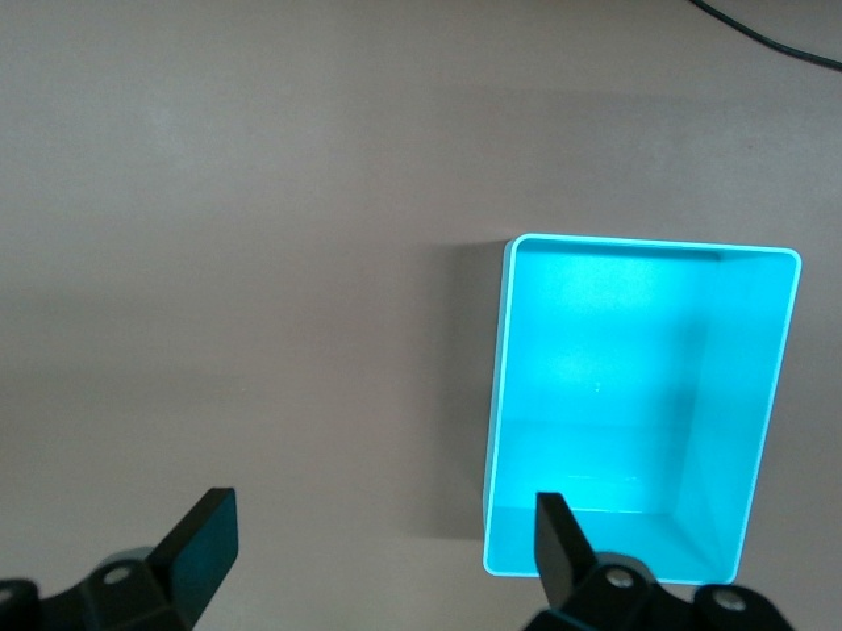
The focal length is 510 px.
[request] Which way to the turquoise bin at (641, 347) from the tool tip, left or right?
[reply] right
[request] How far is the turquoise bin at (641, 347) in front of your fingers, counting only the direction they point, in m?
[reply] 0.344
